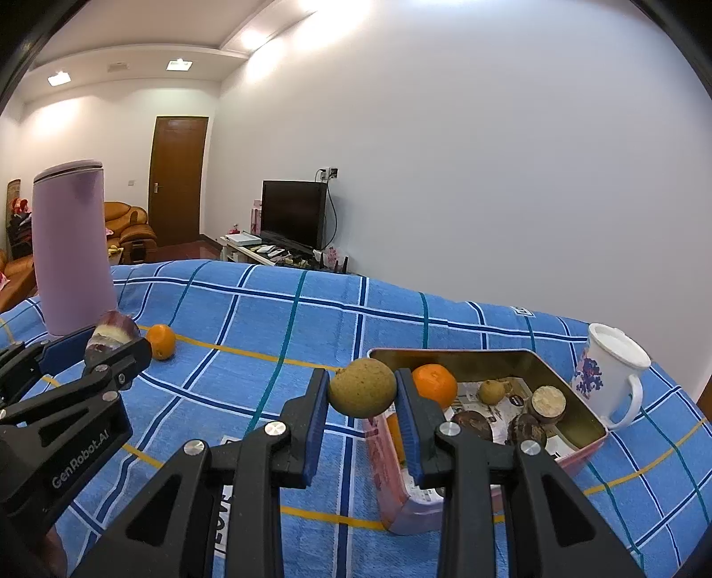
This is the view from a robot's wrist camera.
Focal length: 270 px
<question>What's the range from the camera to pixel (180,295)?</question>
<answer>About 31.0 centimeters</answer>
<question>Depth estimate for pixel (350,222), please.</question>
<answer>About 168.7 centimeters</answer>
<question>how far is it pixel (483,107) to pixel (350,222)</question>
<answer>About 107.0 centimeters</answer>
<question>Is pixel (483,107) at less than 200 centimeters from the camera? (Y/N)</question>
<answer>Y</answer>
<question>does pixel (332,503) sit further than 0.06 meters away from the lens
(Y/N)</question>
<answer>Y</answer>
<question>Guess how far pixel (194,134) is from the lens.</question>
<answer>About 306.8 centimeters</answer>
